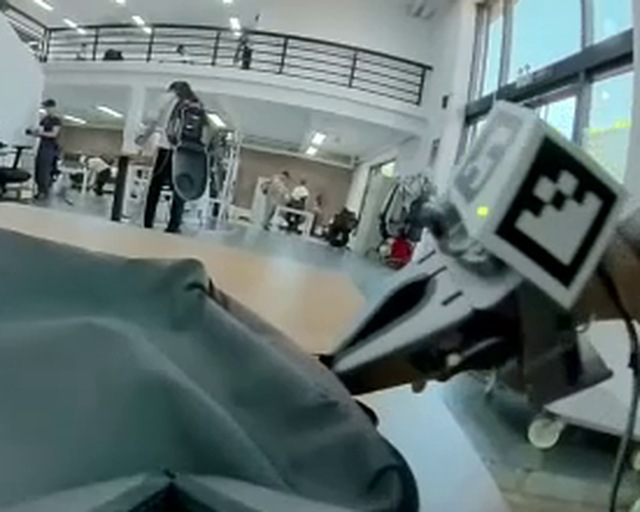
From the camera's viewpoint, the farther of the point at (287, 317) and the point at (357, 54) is the point at (357, 54).
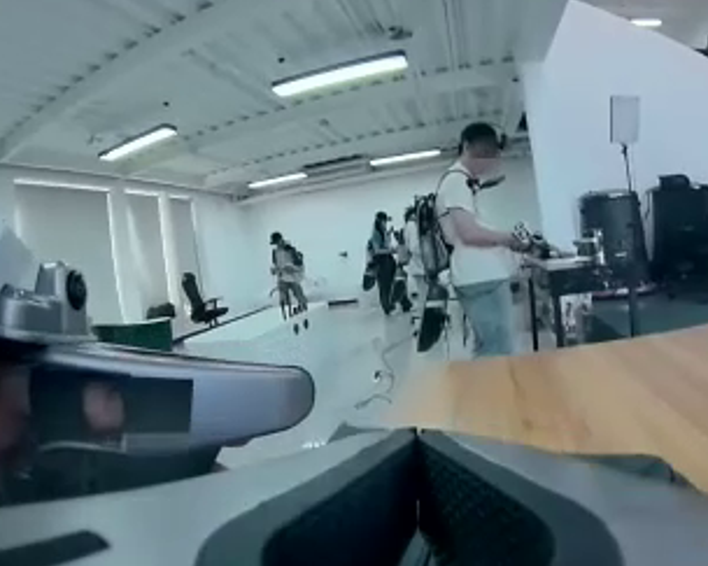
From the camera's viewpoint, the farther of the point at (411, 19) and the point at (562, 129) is the point at (562, 129).
